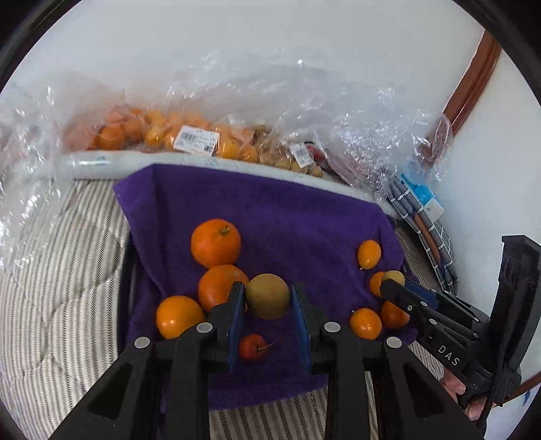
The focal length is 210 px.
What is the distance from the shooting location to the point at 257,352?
130mm

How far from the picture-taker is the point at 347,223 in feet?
0.913

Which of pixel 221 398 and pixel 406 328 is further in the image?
pixel 406 328

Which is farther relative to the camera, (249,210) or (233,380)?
(249,210)

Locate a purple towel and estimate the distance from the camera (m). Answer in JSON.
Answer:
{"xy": [287, 217], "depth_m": 0.243}

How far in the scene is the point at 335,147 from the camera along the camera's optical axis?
0.988 feet

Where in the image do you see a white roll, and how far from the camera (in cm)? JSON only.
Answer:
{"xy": [101, 166], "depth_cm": 16.4}

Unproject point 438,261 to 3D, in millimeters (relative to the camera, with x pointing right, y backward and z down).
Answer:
(340, -307, 54)

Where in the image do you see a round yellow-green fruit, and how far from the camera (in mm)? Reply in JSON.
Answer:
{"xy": [267, 298], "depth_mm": 110}

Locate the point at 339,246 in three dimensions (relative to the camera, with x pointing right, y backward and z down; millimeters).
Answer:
(89, -247, 15)

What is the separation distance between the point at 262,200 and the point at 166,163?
11.3 cm

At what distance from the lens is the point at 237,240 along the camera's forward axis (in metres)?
0.167

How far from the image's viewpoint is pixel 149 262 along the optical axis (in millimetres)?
138

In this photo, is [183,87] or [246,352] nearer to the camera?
[246,352]

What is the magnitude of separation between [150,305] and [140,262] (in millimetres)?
34

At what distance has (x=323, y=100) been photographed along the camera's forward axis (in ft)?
0.928

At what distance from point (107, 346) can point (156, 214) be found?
121mm

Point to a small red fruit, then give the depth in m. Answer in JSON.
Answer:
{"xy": [252, 347], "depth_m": 0.131}

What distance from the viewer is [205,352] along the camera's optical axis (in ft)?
0.219

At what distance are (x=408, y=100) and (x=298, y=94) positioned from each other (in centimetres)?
19.7

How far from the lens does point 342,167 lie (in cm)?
30.1
